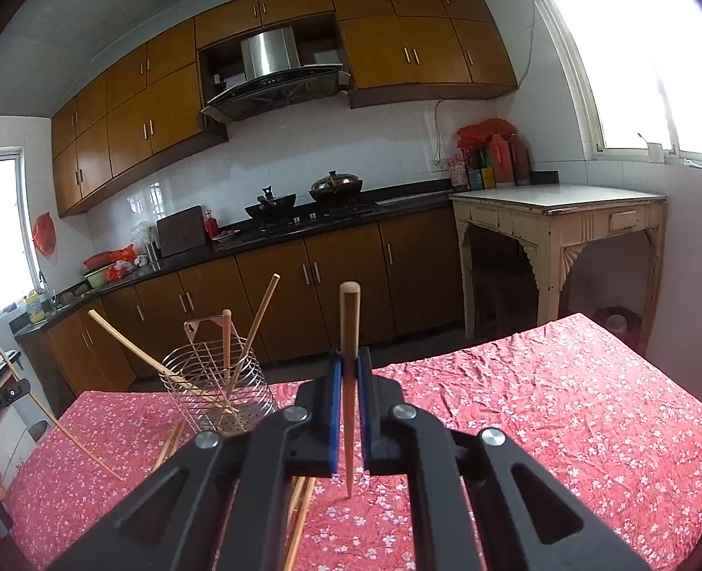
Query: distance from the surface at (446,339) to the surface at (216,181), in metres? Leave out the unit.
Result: 1.83
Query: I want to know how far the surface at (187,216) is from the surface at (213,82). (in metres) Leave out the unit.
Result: 0.98
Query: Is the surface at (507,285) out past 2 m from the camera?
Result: No.
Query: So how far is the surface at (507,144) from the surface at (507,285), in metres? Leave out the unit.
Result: 1.01
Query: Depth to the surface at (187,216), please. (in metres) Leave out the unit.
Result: 1.78
